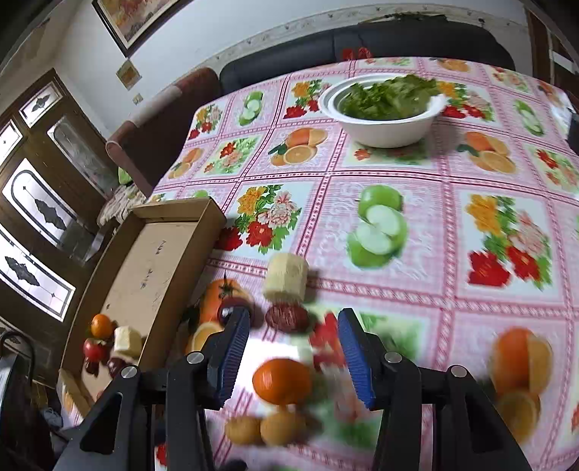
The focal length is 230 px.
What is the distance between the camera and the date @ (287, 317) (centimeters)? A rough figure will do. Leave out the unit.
15
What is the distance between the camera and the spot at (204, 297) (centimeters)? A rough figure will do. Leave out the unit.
21
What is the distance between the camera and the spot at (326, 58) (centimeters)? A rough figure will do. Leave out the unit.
101
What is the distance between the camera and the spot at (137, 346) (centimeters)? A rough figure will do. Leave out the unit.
18
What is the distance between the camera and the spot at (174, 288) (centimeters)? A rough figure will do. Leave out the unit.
19
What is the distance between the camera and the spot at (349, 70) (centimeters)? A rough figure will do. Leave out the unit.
32
